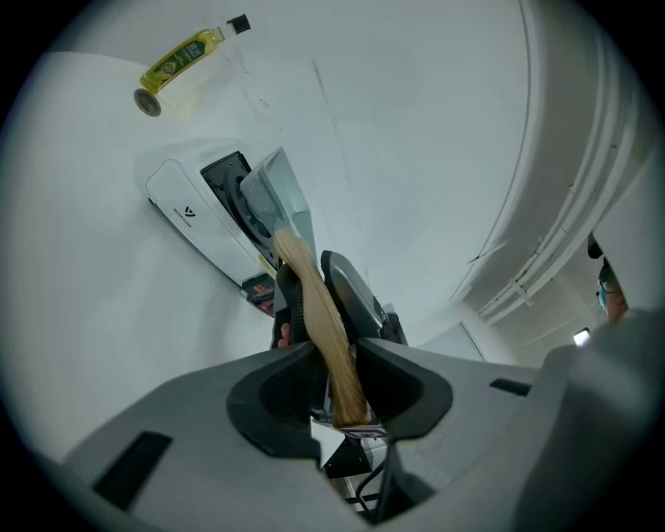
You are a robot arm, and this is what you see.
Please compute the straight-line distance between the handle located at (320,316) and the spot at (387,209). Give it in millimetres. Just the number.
542
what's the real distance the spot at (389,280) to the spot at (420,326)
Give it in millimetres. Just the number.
1858
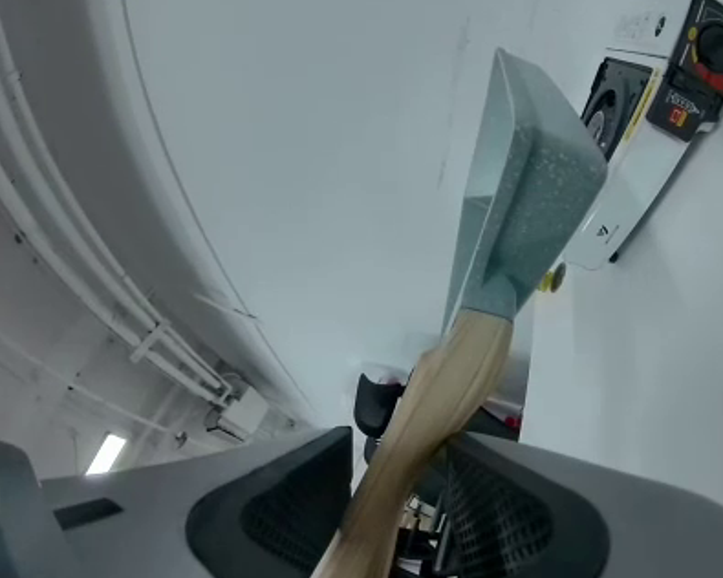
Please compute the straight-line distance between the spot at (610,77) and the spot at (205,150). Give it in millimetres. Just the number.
1148
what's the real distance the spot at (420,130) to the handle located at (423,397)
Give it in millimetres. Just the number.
593
